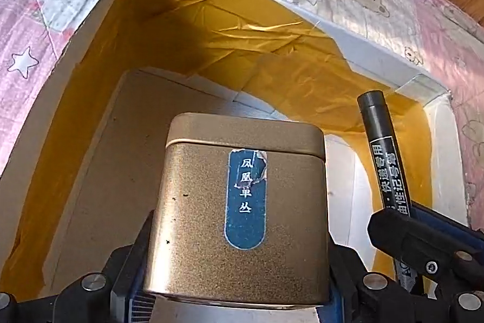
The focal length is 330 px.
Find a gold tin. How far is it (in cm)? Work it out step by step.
Pixel: (238, 234)
Opposite edges: (158, 204), (327, 219)
Size in the image = sqrt((327 - 158)^2 + (219 - 204)^2) = 170 px
True size ≈ 4.3 cm
Distance from the camera = focal length * true size / size in the image = 330 * 4.3 / 170 = 8.3 cm
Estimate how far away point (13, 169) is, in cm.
10.8
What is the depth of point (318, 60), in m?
0.212
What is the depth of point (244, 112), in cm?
27.5
